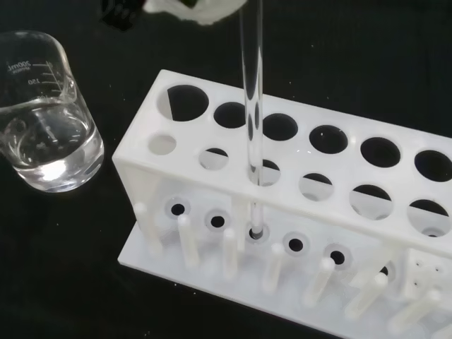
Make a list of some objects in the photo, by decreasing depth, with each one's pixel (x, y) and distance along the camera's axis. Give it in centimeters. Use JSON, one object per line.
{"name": "white test tube rack", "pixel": [347, 234], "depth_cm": 29.8}
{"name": "glass beaker", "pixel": [49, 133], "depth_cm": 27.1}

